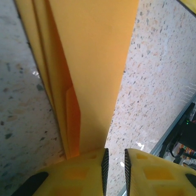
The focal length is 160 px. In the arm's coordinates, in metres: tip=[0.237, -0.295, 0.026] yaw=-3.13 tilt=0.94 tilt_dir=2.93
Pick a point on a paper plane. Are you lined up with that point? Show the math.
Paper plane: at (92, 61)
Spot straight below the gripper: (104, 147)
Offset right in the picture: about 0.000 m
Offset up in the picture: about 0.056 m
Picture right, in the arm's axes = (cos(yaw), sin(yaw)) = (cos(-3.13), sin(-3.13)) = (-1.000, -0.012)
Picture up, in the arm's axes = (-sin(yaw), cos(yaw)) = (0.012, -1.000)
Move = offset right * picture right + offset up * picture up = 0.000 * (-1.000, -0.012) + 0.056 * (0.012, -1.000) = (0.001, -0.056) m
New position = tip + move = (0.237, -0.295) + (0.001, -0.056) = (0.238, -0.351) m
Distance to move = sqrt(0.001^2 + (-0.056)^2) = 0.056 m
Lined up (within 0.02 m)? 0.056 >= 0.02, so no
